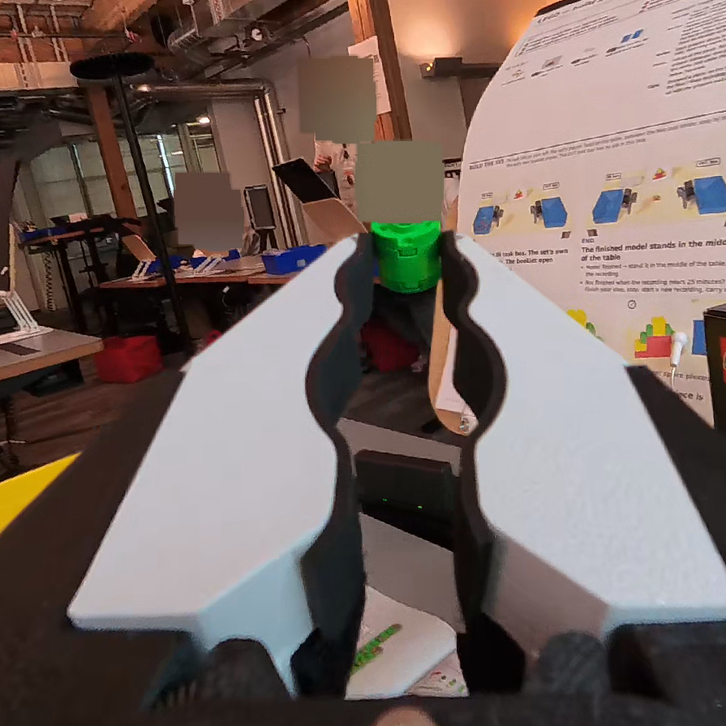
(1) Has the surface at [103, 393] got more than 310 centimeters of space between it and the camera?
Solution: yes
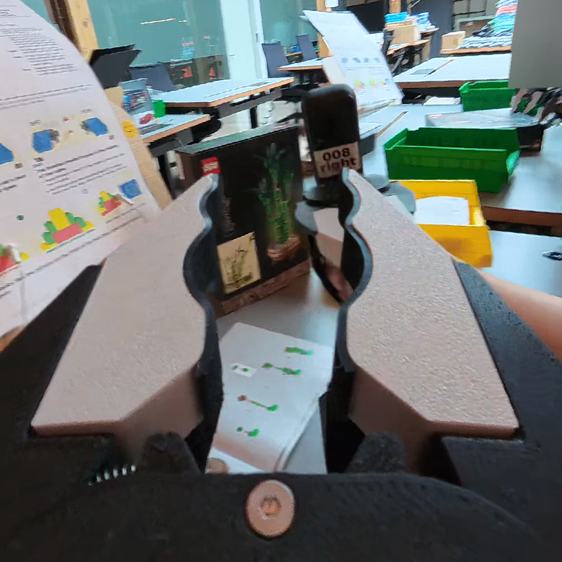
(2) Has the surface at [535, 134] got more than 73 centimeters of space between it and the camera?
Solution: yes
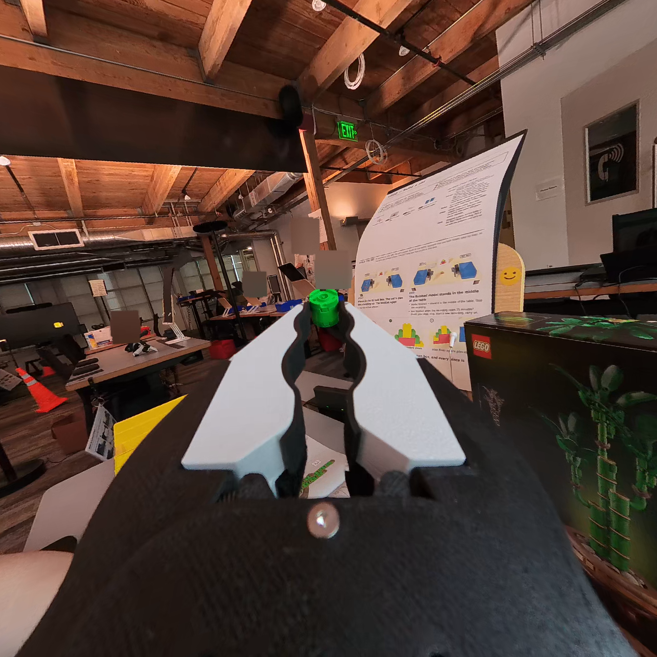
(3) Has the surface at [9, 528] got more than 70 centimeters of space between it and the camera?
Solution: yes
